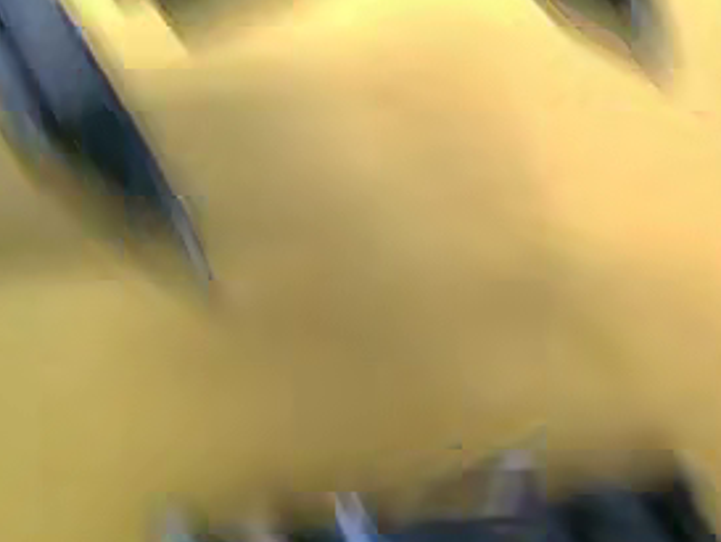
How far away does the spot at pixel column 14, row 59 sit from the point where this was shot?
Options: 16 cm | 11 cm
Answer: 16 cm
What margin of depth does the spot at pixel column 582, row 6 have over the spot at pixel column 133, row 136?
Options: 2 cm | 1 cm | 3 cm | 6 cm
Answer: 3 cm
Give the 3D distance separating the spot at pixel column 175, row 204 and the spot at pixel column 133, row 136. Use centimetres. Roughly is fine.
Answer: 1 cm
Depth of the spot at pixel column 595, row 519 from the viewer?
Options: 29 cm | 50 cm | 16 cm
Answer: 16 cm
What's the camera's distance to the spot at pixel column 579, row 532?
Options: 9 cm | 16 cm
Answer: 16 cm
